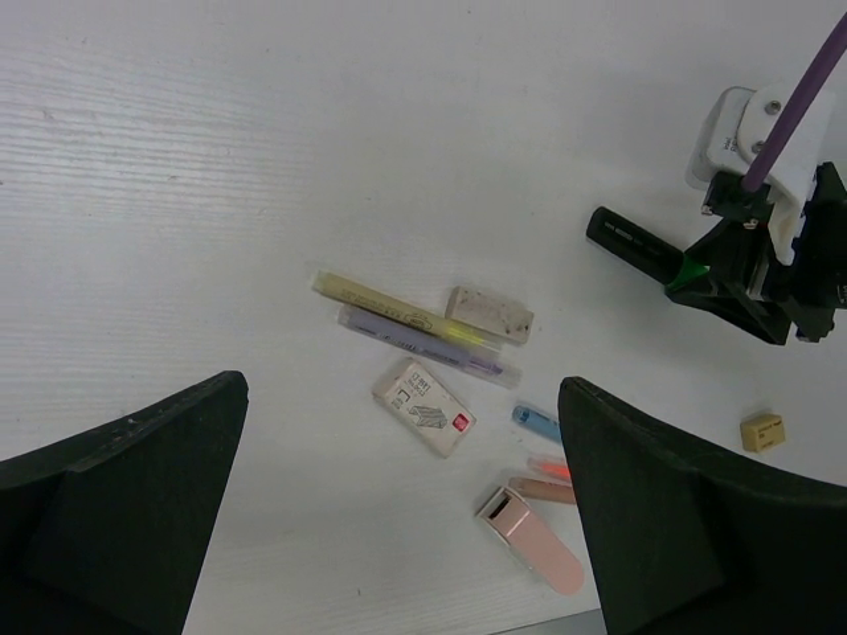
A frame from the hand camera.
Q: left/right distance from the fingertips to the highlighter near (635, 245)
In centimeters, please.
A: Estimate: 15.2 centimeters to the right.
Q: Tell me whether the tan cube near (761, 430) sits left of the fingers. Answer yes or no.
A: No.
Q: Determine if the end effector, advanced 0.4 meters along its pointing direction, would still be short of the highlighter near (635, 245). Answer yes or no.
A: No.
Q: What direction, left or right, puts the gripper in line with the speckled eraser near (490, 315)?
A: From what I can see, right.
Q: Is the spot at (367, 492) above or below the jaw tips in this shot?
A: In the shot, the spot at (367, 492) is below the jaw tips.
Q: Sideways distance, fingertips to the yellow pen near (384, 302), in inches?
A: Something like 0.5 inches to the left.
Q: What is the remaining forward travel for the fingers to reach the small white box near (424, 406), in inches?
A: 2.6 inches.
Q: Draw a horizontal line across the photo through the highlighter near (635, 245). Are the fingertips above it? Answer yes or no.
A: No.
